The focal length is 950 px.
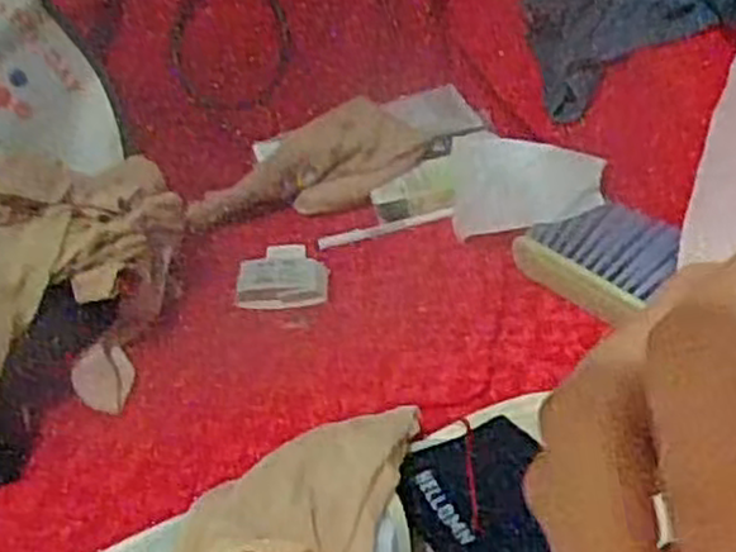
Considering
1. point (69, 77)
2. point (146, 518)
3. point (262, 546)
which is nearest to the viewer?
point (262, 546)

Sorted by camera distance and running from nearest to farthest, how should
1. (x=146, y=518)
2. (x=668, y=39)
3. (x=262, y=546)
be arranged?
(x=262, y=546), (x=146, y=518), (x=668, y=39)

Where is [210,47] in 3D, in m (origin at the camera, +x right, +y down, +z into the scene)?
(-0.156, -0.227, 0.953)

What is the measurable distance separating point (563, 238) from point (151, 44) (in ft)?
1.515

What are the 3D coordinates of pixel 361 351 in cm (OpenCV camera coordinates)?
(-0.5, 5.5, 69.2)

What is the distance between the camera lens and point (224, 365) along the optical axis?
69.3cm

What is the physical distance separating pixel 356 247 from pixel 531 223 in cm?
15.0

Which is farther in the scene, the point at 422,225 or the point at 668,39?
the point at 422,225

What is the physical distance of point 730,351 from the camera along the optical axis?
16.4 centimetres

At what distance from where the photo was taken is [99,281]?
66.7 centimetres

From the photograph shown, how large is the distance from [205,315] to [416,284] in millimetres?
166

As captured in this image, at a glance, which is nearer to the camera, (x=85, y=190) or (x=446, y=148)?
(x=85, y=190)

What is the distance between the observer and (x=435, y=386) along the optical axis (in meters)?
0.656

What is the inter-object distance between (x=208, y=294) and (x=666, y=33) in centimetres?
41.3

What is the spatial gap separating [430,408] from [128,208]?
257mm

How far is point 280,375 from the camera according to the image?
674 mm

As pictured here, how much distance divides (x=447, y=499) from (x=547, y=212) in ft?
0.994

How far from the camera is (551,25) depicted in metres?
0.809

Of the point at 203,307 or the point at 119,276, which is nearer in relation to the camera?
the point at 119,276

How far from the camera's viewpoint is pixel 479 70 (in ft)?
3.000

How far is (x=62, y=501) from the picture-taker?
605 mm

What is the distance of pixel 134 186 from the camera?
711mm

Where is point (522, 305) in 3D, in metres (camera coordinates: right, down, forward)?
(0.117, 0.023, 0.720)
